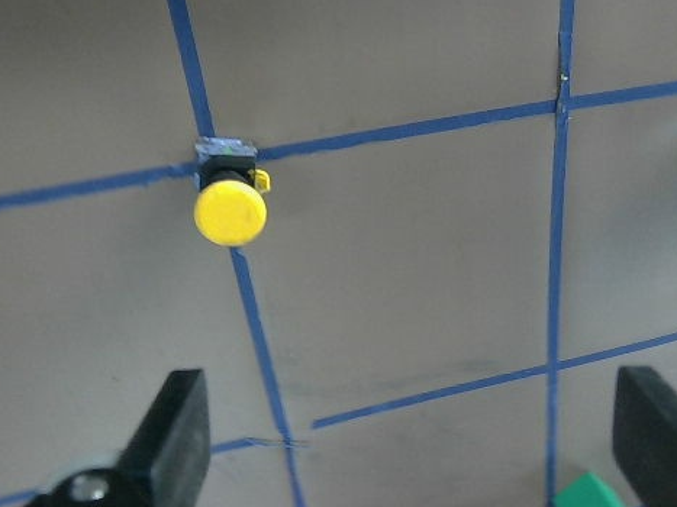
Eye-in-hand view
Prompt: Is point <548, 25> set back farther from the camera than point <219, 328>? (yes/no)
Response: No.

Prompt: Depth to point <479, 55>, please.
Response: About 418 millimetres.

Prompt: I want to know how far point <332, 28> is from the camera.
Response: About 394 millimetres.

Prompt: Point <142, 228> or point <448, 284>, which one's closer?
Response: Point <142, 228>.

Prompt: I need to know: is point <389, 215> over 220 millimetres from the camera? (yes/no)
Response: Yes.

